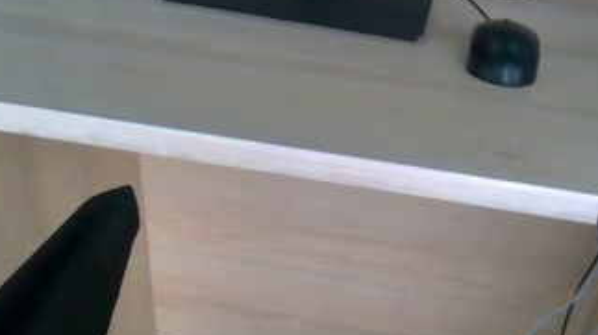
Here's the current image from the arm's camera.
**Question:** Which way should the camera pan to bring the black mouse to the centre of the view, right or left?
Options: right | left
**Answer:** right

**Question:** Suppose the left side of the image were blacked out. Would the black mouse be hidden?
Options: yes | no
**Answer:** no

